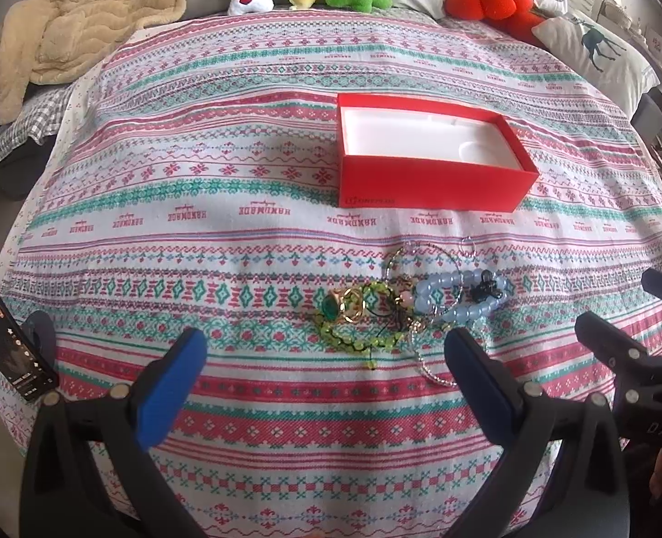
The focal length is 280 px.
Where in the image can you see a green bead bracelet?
(358, 335)

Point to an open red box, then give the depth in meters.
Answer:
(426, 188), 0.212 meters

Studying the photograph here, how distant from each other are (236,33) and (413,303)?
516 mm

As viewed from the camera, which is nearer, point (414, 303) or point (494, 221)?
point (414, 303)

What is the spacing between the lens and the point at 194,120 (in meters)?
0.27

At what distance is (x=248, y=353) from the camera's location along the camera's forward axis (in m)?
0.17

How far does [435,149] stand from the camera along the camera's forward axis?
0.22 meters

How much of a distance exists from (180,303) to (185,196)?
0.09 m

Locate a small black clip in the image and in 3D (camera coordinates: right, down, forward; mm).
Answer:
(486, 286), at (124, 16, 201)

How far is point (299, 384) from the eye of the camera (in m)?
0.16

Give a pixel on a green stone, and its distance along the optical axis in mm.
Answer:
(335, 307), 179 mm

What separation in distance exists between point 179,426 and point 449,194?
0.27m

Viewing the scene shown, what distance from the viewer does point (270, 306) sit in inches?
7.55

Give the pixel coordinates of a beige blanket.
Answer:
(61, 32)

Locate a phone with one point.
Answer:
[10, 344]

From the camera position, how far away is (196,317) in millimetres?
181

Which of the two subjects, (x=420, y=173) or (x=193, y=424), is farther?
(x=420, y=173)

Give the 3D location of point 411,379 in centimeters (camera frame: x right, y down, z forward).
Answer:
(5.1, 7.1, 16.5)

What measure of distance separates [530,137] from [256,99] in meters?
0.37

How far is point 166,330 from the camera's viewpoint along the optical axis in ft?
0.58

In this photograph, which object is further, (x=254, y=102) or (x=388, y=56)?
(x=388, y=56)

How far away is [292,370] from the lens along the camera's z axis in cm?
16.7

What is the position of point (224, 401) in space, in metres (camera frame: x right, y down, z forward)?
(-0.066, 0.085, 0.156)
